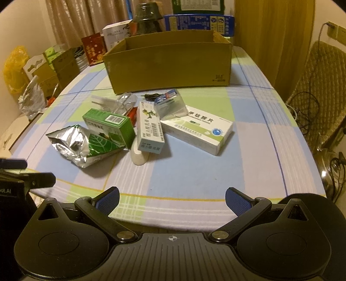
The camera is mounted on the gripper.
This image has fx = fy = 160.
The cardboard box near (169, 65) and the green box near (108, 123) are 8.5 in apart.
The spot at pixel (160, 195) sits 8.9 in from the camera.
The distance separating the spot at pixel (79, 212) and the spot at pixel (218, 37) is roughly 21.1 in.
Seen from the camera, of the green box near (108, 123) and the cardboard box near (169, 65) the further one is the cardboard box.
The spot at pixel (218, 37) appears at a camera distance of 15.7 in.
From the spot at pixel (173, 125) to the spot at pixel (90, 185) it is 7.1 in.
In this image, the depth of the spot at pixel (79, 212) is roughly 2.8 in.
